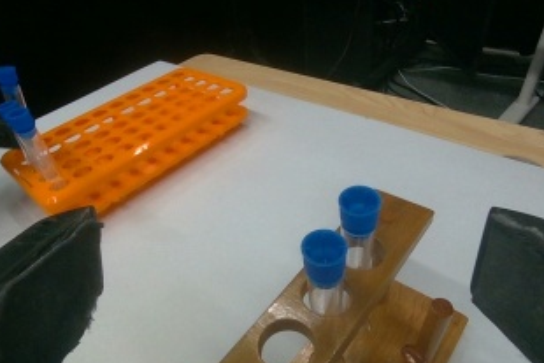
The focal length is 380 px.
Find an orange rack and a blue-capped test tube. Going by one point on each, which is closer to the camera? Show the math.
Orange rack: pixel (125, 142), depth ≈ 36.9 cm
Blue-capped test tube: pixel (323, 242), depth ≈ 14.0 cm
Compare the depths: 14.0 < 36.9
Answer: blue-capped test tube
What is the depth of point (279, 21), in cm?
152.0
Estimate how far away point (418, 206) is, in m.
0.20
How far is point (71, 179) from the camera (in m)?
0.33
